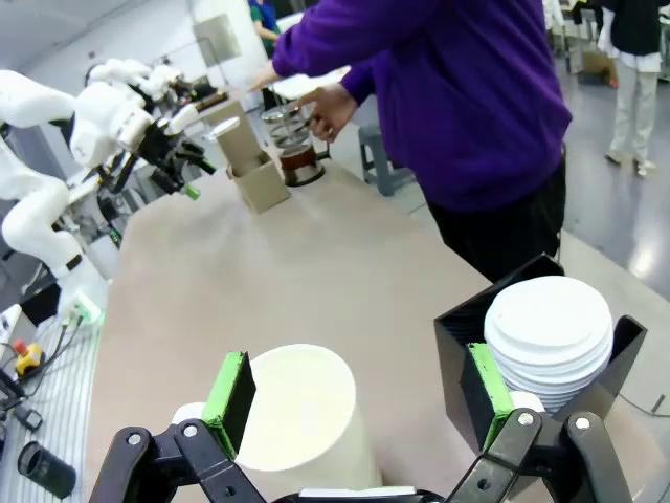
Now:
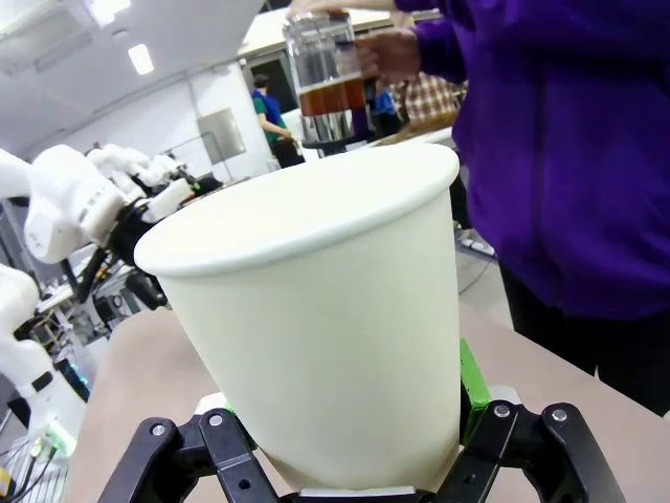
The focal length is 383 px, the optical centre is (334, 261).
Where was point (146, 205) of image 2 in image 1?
[167, 124]
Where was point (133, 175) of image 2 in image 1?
[134, 86]
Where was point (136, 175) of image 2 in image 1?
[137, 86]
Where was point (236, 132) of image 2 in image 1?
[231, 36]
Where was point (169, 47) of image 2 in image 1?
out of view
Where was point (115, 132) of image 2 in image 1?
[110, 41]
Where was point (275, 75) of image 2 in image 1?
out of view
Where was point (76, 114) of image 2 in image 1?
[72, 28]
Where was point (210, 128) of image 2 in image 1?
[206, 33]
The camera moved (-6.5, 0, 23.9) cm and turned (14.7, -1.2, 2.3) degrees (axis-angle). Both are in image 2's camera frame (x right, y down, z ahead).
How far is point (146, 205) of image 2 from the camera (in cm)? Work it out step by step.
Same point in image 1: (167, 124)
Lens distortion: too large to triangulate
Depth by eye ~ 45.9 cm
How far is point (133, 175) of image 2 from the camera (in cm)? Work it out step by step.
Same point in image 1: (134, 86)
Lens distortion: too large to triangulate
Depth by eye ~ 221.1 cm
